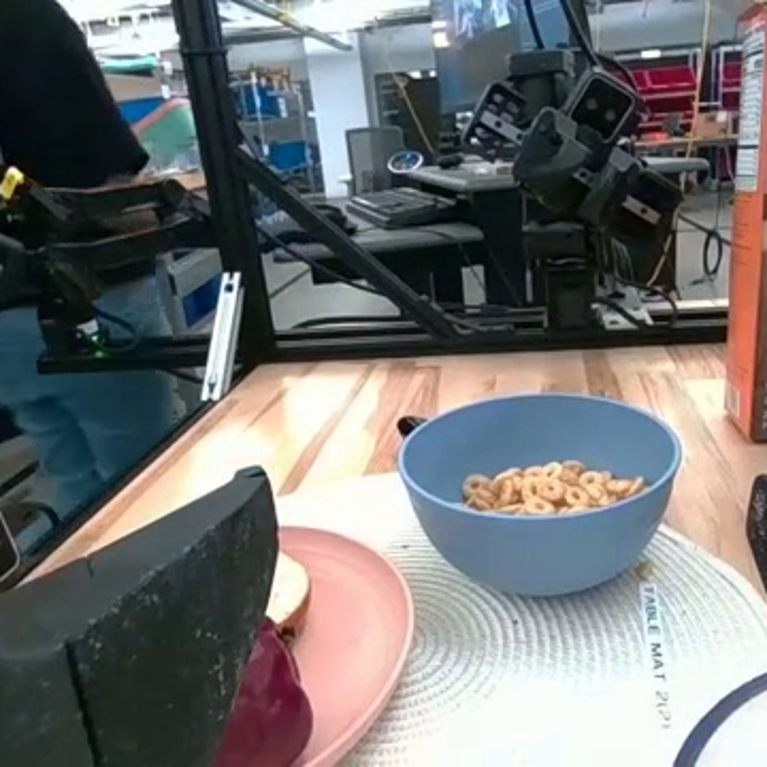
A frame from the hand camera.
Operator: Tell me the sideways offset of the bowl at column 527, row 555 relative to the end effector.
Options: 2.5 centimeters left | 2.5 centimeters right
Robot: 2.5 centimeters right
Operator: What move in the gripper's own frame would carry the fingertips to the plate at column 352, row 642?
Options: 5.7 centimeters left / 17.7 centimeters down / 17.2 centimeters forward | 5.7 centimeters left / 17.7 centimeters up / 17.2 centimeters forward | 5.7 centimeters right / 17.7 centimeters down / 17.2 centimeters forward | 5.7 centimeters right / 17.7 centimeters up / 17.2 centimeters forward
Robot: 5.7 centimeters left / 17.7 centimeters down / 17.2 centimeters forward
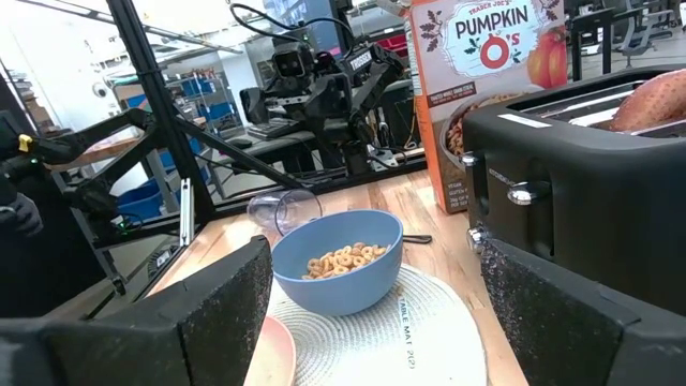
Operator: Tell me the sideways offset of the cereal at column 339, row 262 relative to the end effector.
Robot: 1.7 centimeters left.
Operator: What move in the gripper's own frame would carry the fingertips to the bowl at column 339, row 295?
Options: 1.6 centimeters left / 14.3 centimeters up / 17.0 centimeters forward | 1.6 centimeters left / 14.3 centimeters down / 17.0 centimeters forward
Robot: 1.6 centimeters left / 14.3 centimeters down / 17.0 centimeters forward
